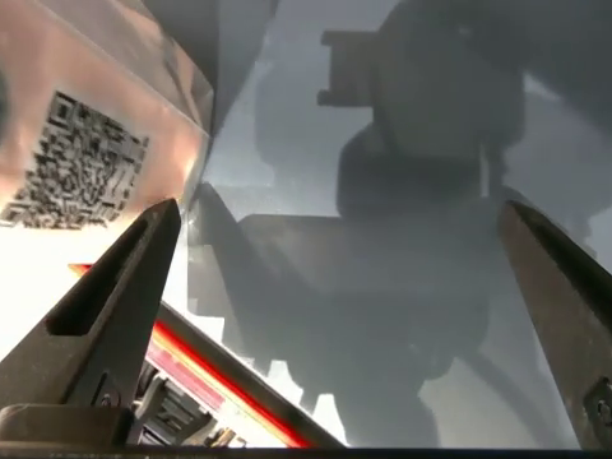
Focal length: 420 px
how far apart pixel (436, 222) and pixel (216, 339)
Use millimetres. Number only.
87
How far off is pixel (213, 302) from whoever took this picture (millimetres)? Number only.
149
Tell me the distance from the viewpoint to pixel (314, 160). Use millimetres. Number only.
143
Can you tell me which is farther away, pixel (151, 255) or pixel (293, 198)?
pixel (293, 198)
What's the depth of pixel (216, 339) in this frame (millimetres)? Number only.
150
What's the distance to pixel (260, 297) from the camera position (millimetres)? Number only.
147
